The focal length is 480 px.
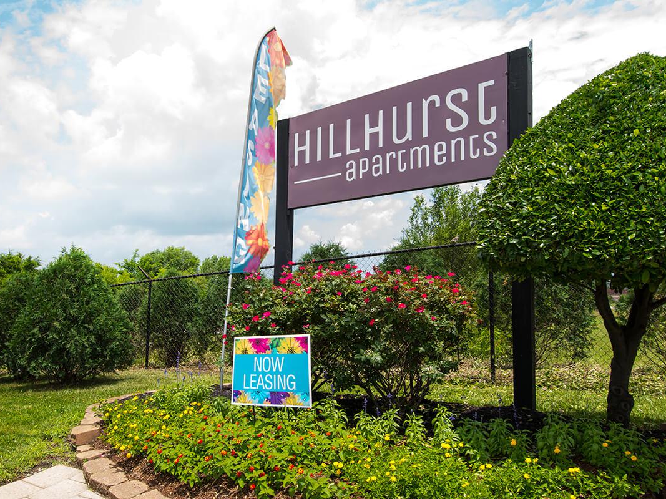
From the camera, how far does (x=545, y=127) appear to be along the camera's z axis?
3.56 metres

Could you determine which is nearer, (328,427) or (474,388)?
(328,427)

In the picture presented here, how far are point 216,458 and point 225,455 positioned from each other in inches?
2.1

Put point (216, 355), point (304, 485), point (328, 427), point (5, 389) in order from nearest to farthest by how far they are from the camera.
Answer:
point (304, 485) → point (328, 427) → point (5, 389) → point (216, 355)

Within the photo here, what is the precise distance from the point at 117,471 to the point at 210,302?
21.9ft

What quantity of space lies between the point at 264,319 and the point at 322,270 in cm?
69

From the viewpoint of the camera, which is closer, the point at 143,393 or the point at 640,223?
the point at 640,223

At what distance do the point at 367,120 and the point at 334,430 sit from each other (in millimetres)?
3279

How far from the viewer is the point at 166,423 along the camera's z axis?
3.64 m

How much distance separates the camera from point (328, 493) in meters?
2.45

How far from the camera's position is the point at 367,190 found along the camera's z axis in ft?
16.7

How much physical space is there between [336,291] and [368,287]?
11.7 inches

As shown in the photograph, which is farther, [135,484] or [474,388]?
[474,388]

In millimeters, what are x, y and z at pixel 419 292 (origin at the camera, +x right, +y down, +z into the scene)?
(685, 340, 3857)

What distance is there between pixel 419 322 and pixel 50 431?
3413 mm

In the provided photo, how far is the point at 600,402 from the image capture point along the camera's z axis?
500 centimetres

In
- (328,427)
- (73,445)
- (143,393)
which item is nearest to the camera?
(328,427)

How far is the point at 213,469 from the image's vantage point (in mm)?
2810

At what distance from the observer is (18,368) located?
7512 mm

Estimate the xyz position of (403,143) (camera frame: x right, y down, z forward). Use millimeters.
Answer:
(708, -1072, 4870)

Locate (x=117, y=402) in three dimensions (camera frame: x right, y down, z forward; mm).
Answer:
(-2181, 1540, 4785)

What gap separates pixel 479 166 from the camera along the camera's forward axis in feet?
14.3

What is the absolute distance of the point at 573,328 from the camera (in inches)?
278
